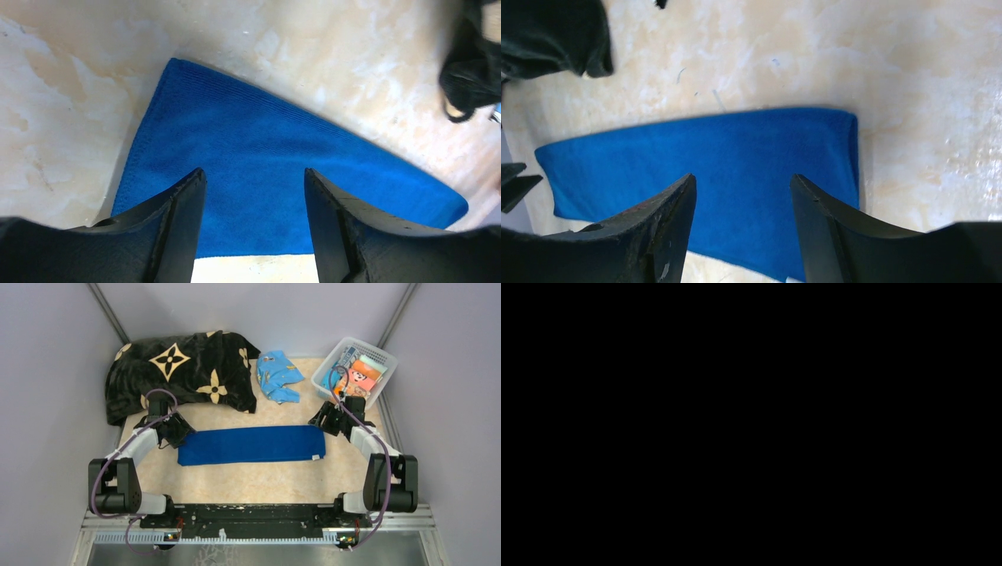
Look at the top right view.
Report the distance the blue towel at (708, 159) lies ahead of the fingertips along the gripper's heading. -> approximately 7.0 cm
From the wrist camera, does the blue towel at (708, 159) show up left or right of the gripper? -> left
